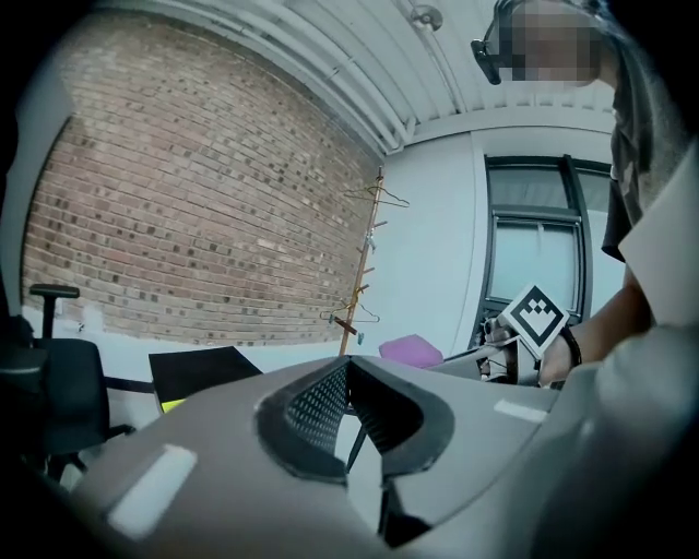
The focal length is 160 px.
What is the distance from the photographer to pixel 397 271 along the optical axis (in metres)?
1.455

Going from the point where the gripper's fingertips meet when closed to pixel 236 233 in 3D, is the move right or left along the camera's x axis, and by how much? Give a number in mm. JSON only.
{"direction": "left", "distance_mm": 692}

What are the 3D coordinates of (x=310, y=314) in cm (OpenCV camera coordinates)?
(-33.1, 32.5, 136.7)

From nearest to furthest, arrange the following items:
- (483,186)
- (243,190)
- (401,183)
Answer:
(243,190)
(483,186)
(401,183)

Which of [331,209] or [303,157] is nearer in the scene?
[303,157]

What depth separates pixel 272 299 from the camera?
110.3cm

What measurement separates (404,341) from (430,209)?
1460 millimetres

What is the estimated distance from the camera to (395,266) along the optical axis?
1.472 m

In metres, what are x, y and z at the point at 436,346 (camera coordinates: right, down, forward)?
(0.656, 0.528, 1.112)

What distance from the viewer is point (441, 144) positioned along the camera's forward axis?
52.35 inches

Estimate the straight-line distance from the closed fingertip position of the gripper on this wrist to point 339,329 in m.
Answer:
1.611

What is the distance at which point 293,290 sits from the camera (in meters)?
1.217

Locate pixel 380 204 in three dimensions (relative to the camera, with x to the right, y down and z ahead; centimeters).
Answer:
(34.4, -80.4, 173.0)

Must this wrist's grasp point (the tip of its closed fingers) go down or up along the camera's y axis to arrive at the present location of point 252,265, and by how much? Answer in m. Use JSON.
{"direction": "up", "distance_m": 0.125}

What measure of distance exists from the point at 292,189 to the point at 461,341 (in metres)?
1.632

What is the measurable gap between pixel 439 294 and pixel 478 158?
1.289 m

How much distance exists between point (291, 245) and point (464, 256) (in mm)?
1296

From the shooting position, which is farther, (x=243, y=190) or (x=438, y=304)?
(x=438, y=304)

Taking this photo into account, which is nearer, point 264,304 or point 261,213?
point 261,213

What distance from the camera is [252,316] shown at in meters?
1.010

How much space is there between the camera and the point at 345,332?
874mm

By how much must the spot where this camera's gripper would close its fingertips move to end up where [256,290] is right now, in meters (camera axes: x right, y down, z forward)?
(-0.628, 0.040, 0.900)

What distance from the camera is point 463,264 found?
1092mm

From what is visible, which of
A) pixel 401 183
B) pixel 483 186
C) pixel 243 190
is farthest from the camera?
pixel 401 183

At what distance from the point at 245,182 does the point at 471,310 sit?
172.2 cm

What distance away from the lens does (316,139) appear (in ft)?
3.657

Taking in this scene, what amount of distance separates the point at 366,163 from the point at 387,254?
3.400 feet
